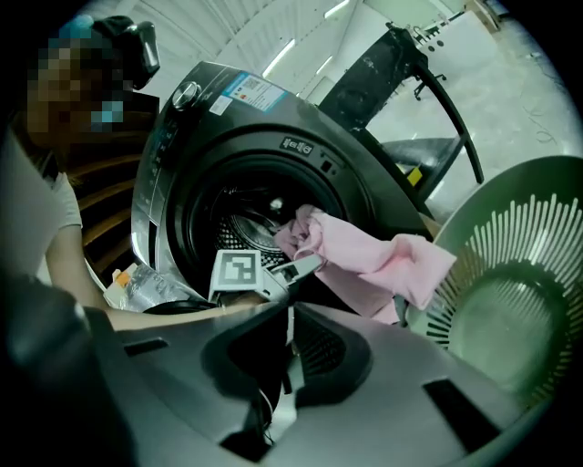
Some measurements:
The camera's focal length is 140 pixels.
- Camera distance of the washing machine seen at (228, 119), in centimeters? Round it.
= 19
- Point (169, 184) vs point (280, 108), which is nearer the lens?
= point (280, 108)
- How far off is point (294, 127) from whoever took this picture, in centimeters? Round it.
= 20
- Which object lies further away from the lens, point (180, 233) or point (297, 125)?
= point (180, 233)
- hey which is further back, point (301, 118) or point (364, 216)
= point (364, 216)
